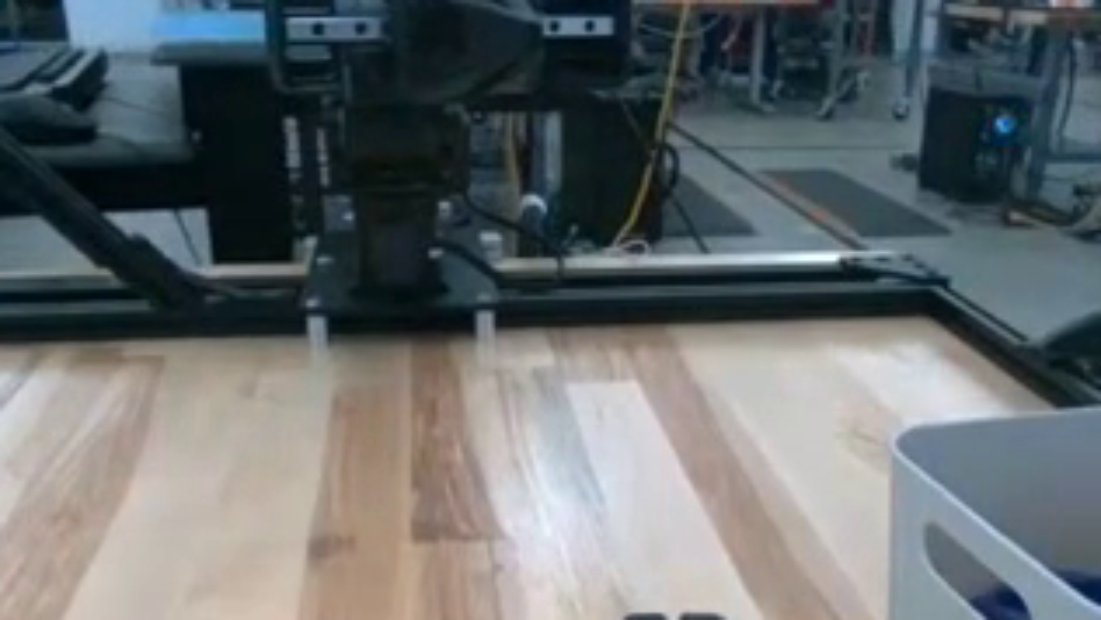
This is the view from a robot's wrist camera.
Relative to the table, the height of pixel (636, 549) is 0.0 cm.
